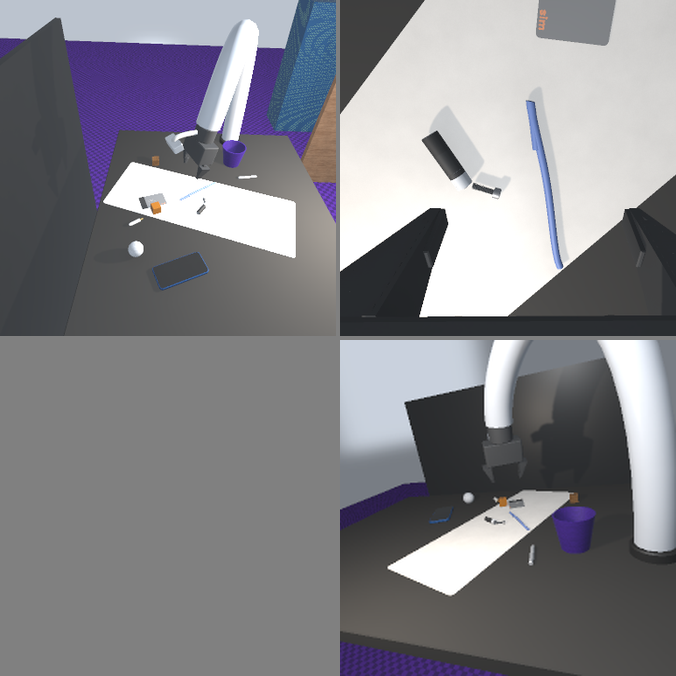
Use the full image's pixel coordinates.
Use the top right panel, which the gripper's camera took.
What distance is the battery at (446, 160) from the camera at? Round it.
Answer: 23 centimetres.
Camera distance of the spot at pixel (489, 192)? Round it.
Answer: 25 centimetres.
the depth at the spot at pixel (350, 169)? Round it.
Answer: 26 centimetres.
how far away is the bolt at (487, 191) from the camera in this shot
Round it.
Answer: 25 centimetres.
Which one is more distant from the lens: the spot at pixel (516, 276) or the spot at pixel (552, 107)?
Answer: The spot at pixel (516, 276).
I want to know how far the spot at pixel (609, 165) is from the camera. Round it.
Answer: 24 centimetres.
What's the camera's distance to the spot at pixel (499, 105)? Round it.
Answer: 23 centimetres.
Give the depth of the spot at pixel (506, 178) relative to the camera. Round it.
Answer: 25 centimetres.
